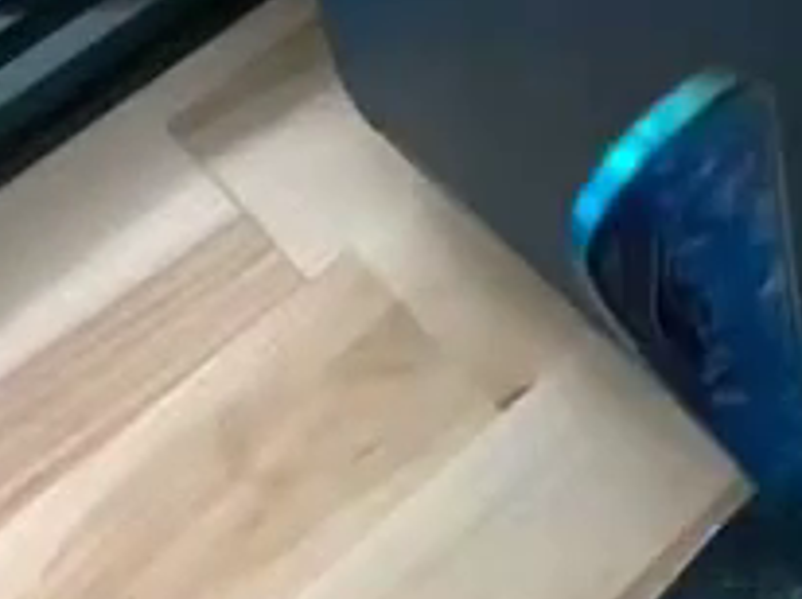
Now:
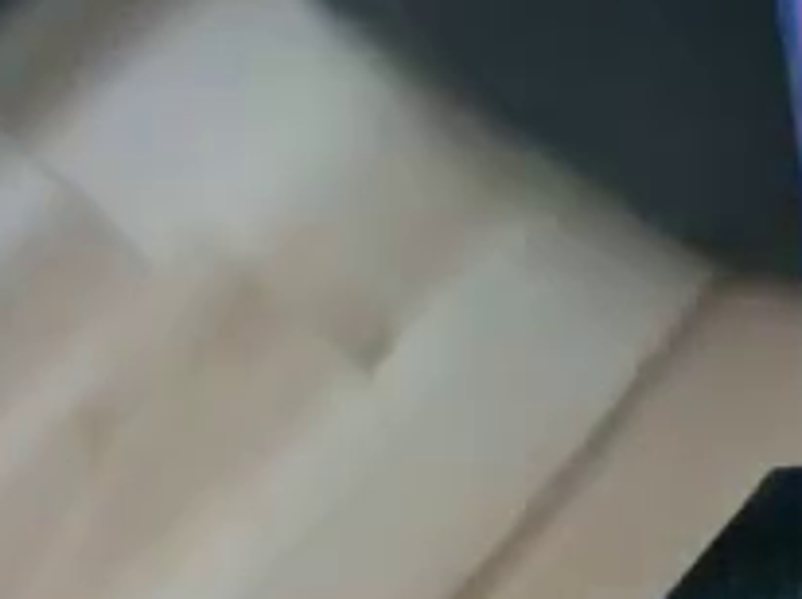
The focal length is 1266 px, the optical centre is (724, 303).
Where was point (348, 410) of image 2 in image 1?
[482, 442]
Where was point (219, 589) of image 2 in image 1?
out of view
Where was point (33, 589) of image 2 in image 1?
[149, 585]
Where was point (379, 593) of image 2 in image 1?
out of view
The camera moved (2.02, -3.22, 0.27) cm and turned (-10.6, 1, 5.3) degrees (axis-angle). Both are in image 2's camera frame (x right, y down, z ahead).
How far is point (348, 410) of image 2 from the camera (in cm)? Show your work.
Match in image 1: (482, 442)
Lens distortion: small
Corrected for the turn = (482, 442) rotated by (10.6, -1, -5.3) degrees = (463, 230)
Shift in y = 230 - 410 = -180 px
Pixels from centre = 230 - 303 = -73 px
Depth = (focal length × move down - pixels from centre × move ahead) / shift = (1266 × (-3.22) - (-73) × 0.27) / (-180) = (-4076.52 - (-19.71)) / (-180) = -4056.81 / (-180) = 22.5 cm
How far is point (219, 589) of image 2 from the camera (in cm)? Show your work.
Match in image 1: out of view, so can't triangulate
Depth by eye ≈ 21.8 cm
